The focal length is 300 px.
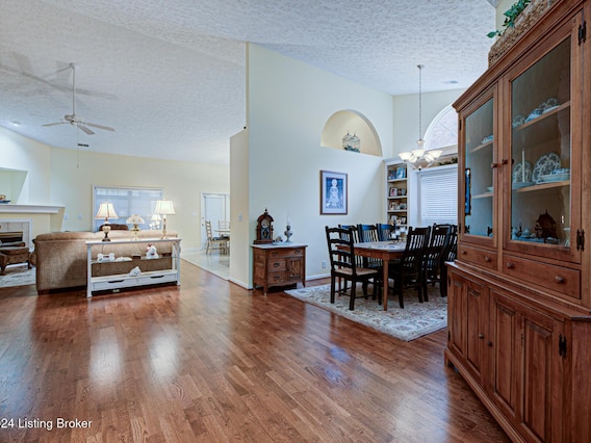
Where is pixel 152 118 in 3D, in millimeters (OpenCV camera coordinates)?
(-3097, -2255, 6648)

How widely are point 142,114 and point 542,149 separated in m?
7.00

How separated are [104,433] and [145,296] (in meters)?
3.07

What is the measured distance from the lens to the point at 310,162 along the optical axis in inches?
212

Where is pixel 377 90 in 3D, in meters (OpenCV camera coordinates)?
(1.77, -2.81, 6.33)

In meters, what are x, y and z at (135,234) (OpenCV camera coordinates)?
(-2.77, 0.23, 5.34)

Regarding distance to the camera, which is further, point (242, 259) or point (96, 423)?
point (242, 259)

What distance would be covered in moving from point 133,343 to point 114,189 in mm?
7934

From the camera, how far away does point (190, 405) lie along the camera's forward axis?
1874 millimetres

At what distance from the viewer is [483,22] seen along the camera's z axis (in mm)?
3709

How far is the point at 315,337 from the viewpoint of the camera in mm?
2872

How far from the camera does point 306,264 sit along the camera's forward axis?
5406mm

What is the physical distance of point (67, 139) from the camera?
7.90 m

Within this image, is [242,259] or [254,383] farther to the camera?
[242,259]

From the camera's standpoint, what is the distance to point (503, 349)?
1.50 m

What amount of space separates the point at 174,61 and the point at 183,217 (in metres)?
6.35

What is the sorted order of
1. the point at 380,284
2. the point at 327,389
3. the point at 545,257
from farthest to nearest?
1. the point at 380,284
2. the point at 327,389
3. the point at 545,257

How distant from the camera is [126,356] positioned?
2.56 m

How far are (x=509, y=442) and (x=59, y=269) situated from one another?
18.5 ft

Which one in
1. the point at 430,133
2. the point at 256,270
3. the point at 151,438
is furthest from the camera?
the point at 430,133

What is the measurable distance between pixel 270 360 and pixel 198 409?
0.71m

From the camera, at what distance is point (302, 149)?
5.27 meters
